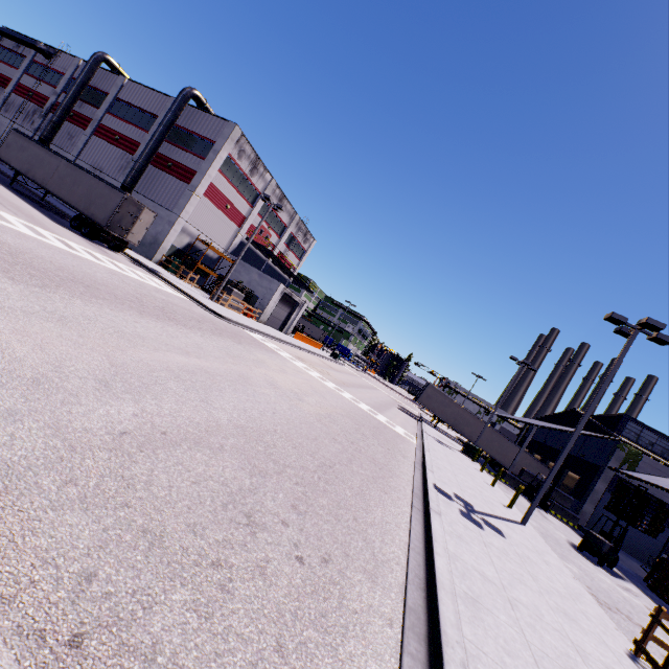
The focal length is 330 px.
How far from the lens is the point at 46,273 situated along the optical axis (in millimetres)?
9930

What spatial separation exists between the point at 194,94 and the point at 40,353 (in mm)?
35713

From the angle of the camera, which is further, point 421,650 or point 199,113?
point 199,113

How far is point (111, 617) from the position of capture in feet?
8.46

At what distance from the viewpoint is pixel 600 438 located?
3069 cm

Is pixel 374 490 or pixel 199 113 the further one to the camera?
pixel 199 113

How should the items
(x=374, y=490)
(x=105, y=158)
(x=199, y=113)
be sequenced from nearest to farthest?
(x=374, y=490)
(x=199, y=113)
(x=105, y=158)

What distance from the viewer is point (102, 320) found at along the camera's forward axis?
8.88m

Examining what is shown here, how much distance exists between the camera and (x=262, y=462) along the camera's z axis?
6.47m

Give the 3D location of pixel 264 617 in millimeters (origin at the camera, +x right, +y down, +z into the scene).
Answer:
(-694, 2825, 3342)

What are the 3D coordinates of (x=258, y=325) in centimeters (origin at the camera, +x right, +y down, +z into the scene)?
(-733, -86, 3234)

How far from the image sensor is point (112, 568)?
2934 millimetres

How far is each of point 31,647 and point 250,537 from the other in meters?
2.38

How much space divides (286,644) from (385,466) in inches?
337

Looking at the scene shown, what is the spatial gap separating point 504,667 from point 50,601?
17.1 feet

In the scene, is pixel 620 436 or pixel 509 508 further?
pixel 620 436

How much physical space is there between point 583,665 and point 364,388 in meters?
32.5

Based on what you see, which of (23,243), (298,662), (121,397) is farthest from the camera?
(23,243)

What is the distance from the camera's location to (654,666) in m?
6.84

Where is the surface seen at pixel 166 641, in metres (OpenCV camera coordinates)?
(-1.33, 2.42, 2.64)

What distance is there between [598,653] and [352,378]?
3541cm

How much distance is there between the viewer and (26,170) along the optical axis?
83.7 feet

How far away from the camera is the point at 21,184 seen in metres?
29.9
